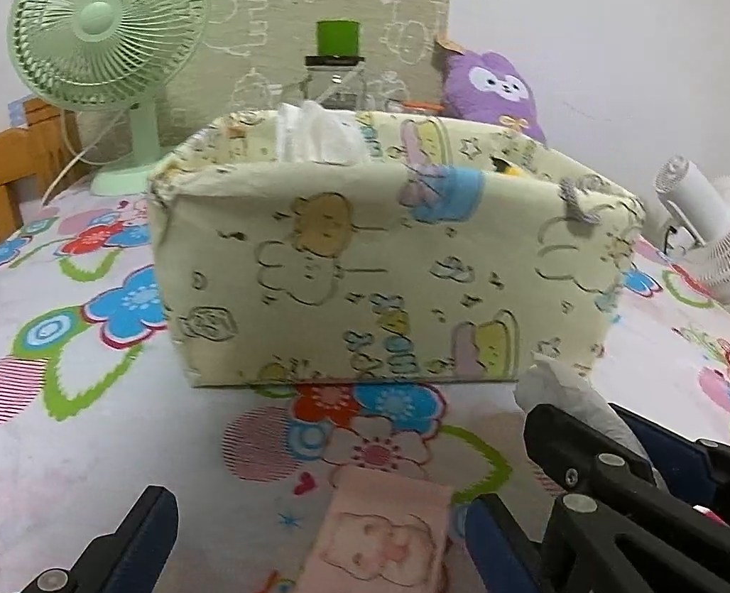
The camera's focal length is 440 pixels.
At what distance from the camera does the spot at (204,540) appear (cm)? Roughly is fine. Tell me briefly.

The spot at (204,540) appears at a camera distance of 12 centimetres.

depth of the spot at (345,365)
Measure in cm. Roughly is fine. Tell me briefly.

The spot at (345,365) sits 18 centimetres from the camera.

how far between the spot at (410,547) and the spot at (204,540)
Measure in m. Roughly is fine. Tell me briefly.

The Euclidean distance from the spot at (410,547) to the spot at (204,540) measures 0.07 metres.

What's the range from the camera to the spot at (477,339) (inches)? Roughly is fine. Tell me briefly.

The spot at (477,339) appears at a camera distance of 7 inches.

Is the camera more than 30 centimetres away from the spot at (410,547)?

No

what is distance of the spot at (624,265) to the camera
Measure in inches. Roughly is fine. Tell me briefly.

Seen from the camera, the spot at (624,265) lies at a depth of 6 inches.

